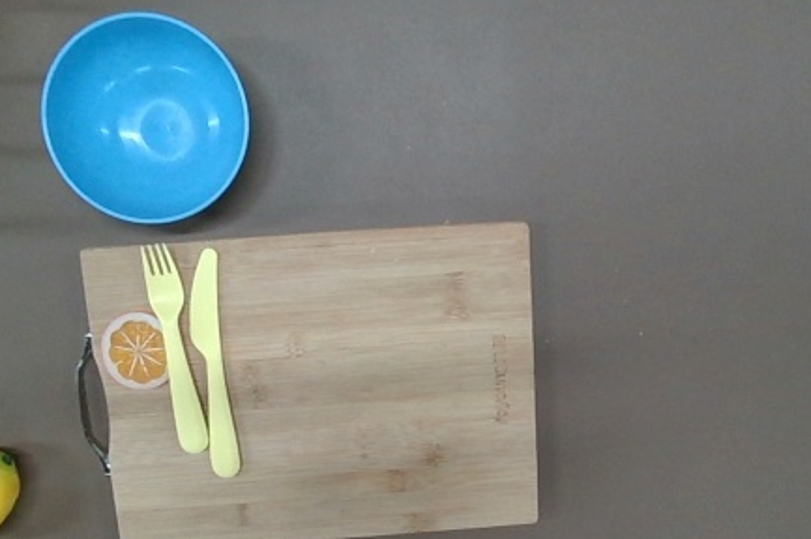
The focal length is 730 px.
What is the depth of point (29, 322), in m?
0.545
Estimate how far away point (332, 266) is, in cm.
53.3
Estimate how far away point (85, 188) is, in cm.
48.7
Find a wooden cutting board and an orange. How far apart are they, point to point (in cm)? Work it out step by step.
Wooden cutting board: at (379, 350), depth ≈ 54.4 cm
Orange: at (133, 345), depth ≈ 53.4 cm
Offset across the image ≈ 18.1 cm
Depth offset = 54.4 - 53.4 = 1.0 cm
Distance = √(offset across the image² + depth offset²) = √(18.1² + 1.0²) = 18.1 cm
